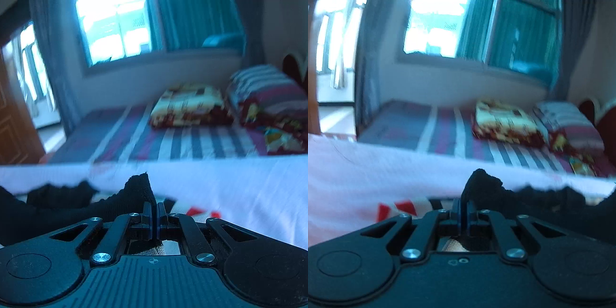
the spot at (595, 49) camera depth:
1.3 m.
estimated 3D distance, the spot at (395, 160) to the spot at (496, 57):
1.7 m.
the spot at (512, 71) camera range:
1.6 m.
range offset the spot at (415, 31) behind the spot at (437, 130):
0.3 m.
real distance the spot at (595, 49) to the spot at (512, 71):
1.2 m.
the spot at (496, 57) z-depth:
1.6 m.
